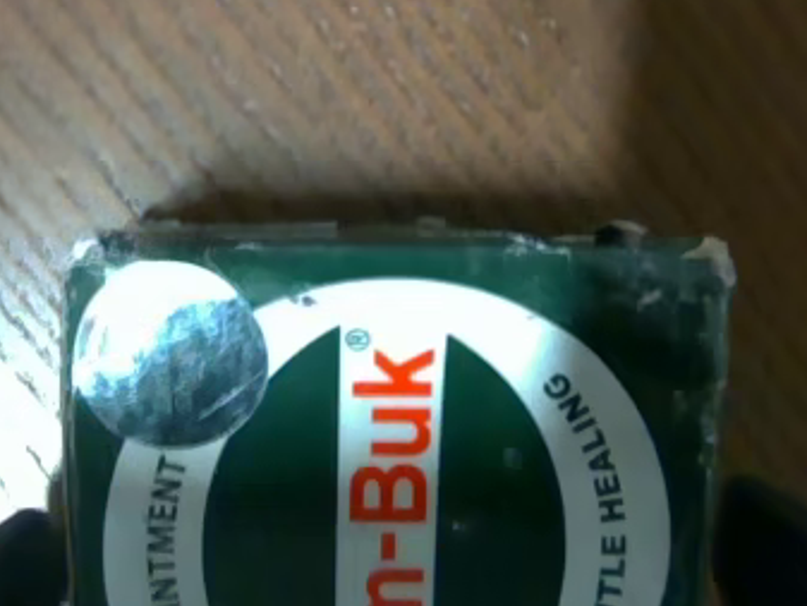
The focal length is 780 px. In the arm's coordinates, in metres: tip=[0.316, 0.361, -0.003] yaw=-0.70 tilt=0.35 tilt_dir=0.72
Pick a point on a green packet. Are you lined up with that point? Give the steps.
Green packet: at (420, 549)
Spot straight below the gripper: (360, 567)
Offset right in the picture ≈ 0.005 m
Offset up in the picture ≈ 0.012 m
Picture right, in the arm's axes = (cos(yaw), sin(yaw)) = (cos(-0.70), sin(-0.70)) = (0.765, -0.644)
Picture up, in the arm's axes = (-sin(yaw), cos(yaw)) = (0.644, 0.765)
Move = offset right × picture right + offset up × picture up = 0.005 × (0.765, -0.644) + 0.012 × (0.644, 0.765) = (0.012, 0.006) m
New position = tip + move = (0.316, 0.361) + (0.012, 0.006) = (0.328, 0.367) m
Distance to move = √(0.012² + 0.006²) = 0.013 m
Lined up (within 0.02 m)? 0.013 < 0.02, so yes
